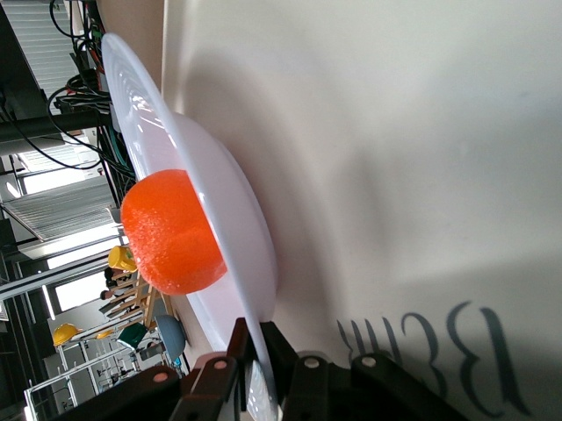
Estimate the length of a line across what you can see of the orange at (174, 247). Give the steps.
Real size ≈ 6.9 cm
Opposite edges: (145, 178), (193, 292)
Apparent size = √((193 − 145)² + (292 − 178)²) = 124 px
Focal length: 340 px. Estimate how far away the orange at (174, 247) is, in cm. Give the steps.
Distance from the camera = focal length × real size ÷ apparent size = 340 × 6.9 ÷ 124 = 18.9 cm
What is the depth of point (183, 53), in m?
0.205
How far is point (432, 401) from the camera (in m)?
0.096
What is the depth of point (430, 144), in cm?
8.1
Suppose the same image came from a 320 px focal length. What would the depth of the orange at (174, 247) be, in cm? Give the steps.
Distance from the camera = focal length × real size ÷ apparent size = 320 × 6.9 ÷ 124 = 17.8 cm
